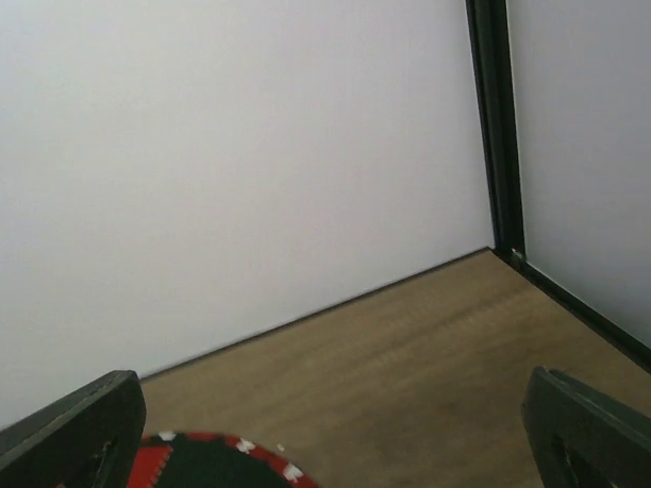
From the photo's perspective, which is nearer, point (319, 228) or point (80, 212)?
point (80, 212)

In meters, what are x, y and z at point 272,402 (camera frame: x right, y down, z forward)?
(-0.052, 0.158, 0.412)

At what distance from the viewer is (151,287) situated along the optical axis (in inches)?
18.58

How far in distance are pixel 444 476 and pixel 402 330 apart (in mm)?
166

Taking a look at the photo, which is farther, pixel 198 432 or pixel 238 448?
pixel 198 432

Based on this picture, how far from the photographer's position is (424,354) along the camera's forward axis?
0.406 meters

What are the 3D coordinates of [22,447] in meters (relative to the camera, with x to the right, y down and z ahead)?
(-0.045, 0.030, 0.061)

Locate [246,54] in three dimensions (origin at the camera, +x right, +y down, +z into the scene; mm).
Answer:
(-74, -176, 386)

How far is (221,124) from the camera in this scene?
0.409 m

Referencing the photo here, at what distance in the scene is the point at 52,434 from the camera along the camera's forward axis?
66mm

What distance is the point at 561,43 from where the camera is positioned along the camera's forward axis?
0.340 m

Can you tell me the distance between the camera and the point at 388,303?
492 millimetres

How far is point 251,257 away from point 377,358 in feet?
0.599

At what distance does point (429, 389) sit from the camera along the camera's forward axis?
1.208ft

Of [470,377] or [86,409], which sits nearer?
[86,409]

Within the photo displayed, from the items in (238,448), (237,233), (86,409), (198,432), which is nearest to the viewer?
(86,409)

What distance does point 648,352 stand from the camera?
36.4 centimetres

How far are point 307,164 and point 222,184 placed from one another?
93mm

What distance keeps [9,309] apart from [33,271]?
0.056m

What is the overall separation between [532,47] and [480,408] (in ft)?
1.057

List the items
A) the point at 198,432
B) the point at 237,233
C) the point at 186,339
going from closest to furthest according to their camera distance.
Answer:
the point at 198,432 < the point at 237,233 < the point at 186,339

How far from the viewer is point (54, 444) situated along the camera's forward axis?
0.219 feet

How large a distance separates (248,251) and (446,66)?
0.966ft
